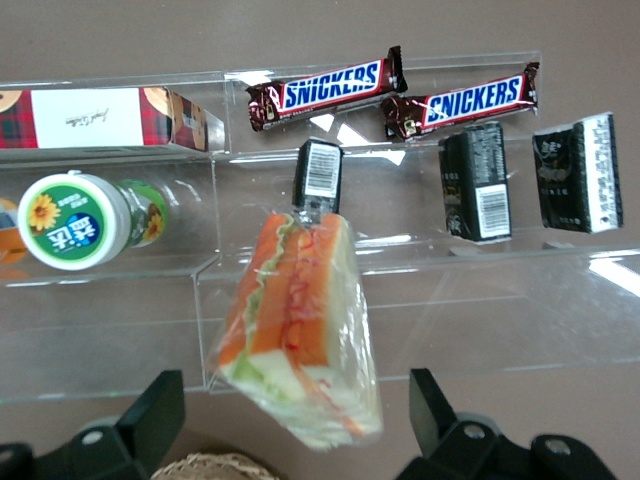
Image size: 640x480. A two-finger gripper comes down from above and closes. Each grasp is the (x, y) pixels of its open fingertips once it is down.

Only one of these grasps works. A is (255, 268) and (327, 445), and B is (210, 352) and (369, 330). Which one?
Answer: B

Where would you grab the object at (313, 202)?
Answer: [[201, 351], [377, 327]]

